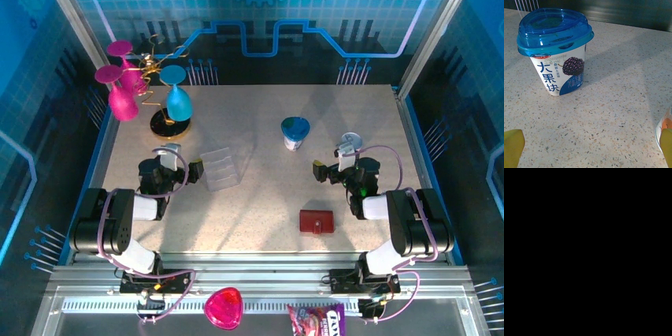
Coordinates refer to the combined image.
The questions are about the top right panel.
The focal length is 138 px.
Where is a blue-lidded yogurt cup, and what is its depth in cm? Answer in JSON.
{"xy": [554, 49], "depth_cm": 15.2}
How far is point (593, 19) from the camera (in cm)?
45.9
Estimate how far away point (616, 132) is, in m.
0.183
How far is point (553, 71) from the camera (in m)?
0.182
